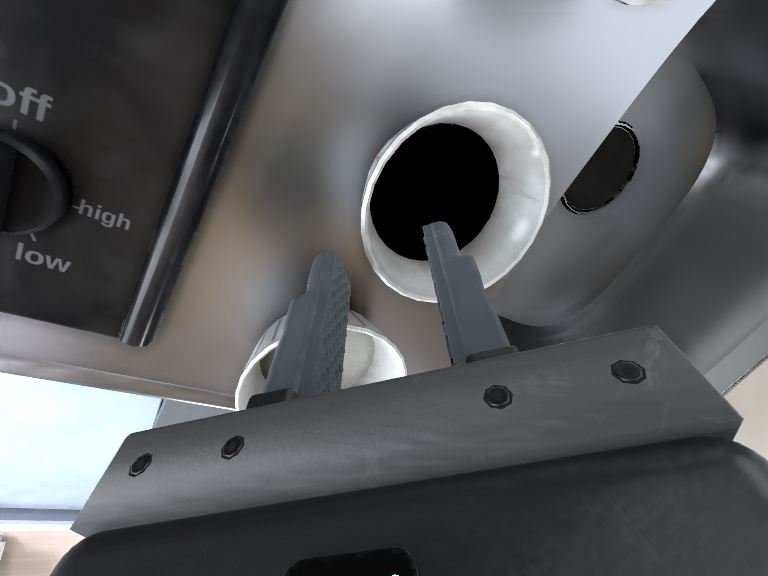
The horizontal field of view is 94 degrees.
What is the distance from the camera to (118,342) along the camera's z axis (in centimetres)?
19.4

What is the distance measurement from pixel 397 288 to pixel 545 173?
3.42 inches

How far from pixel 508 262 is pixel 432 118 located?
8.6cm

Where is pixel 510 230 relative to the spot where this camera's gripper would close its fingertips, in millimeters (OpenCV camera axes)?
(67, -17, 37)

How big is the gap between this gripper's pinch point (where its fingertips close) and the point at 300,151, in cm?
6.8

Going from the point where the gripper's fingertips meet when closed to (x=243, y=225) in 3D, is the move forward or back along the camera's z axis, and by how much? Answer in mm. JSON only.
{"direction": "forward", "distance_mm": 27}

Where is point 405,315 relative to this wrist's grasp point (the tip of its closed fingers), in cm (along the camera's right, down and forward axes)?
(1.4, 3.2, 8.6)

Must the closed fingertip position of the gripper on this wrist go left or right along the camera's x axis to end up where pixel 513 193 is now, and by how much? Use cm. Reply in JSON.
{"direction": "right", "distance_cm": 6.7}

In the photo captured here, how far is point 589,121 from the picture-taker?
0.205 m

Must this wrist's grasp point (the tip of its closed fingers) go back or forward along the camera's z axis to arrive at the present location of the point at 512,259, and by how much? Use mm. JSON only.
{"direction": "forward", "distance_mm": 33}

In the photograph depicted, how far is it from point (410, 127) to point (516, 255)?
0.291 feet

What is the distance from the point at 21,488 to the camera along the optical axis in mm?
1337

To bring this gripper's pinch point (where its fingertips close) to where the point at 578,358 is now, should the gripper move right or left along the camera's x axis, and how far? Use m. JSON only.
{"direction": "right", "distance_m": 0.033}

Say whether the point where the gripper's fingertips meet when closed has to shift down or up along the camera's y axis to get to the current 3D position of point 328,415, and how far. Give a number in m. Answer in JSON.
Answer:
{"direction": "down", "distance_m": 0.037}

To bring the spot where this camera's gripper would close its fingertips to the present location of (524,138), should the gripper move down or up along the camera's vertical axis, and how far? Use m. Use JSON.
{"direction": "up", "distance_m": 0.053}

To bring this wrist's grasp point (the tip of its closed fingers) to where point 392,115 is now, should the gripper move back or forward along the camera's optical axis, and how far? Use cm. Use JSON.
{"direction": "forward", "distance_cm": 2.0}

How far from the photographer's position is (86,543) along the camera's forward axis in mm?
61

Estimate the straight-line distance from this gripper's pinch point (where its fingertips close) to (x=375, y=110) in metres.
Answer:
0.074

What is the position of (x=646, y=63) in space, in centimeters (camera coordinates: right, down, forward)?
(14.4, -12.4, 19.6)

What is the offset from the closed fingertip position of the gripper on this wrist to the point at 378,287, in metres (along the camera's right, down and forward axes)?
(-0.004, 0.013, 0.068)
